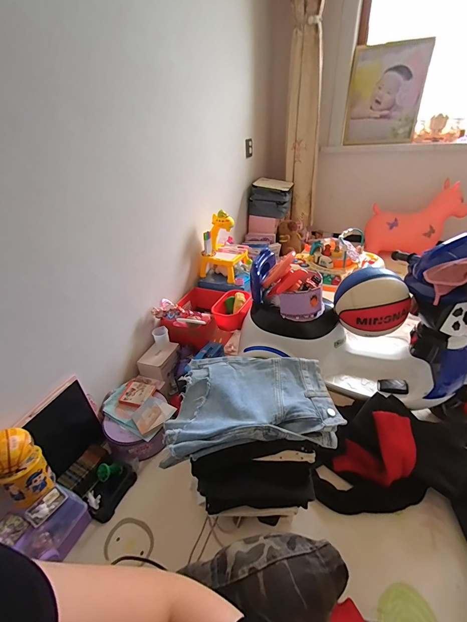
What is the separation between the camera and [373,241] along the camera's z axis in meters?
1.912

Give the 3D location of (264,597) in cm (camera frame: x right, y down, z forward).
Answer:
(3.1, 28.7, 29.3)

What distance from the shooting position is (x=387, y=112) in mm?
1763

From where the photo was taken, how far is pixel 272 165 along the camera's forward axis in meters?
2.037

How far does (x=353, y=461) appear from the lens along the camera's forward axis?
796mm

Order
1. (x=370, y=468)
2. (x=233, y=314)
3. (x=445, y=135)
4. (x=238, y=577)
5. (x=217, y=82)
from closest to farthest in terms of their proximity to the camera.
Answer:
1. (x=238, y=577)
2. (x=370, y=468)
3. (x=233, y=314)
4. (x=217, y=82)
5. (x=445, y=135)

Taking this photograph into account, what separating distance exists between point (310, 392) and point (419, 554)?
44.2 centimetres

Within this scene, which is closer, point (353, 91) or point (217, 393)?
point (217, 393)

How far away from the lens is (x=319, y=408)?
2.015 feet

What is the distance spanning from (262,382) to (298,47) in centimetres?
169.4

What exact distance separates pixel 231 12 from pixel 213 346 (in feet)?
4.148

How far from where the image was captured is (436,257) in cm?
73.6

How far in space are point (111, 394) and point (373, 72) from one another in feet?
7.080

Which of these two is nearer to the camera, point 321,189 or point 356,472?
point 356,472

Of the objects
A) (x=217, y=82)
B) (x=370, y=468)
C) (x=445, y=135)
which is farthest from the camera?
(x=445, y=135)

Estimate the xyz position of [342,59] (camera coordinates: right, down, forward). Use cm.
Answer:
(60.0, -138.3, 161.5)

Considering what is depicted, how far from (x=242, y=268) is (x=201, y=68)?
792 millimetres

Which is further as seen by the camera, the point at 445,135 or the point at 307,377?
the point at 445,135

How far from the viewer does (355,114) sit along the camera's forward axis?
1.809 meters

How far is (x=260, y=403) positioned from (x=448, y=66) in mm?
2360

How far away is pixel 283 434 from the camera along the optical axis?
1.896ft

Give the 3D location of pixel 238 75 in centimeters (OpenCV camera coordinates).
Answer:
(2.3, -103.3, 128.9)

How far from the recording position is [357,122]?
1825 millimetres
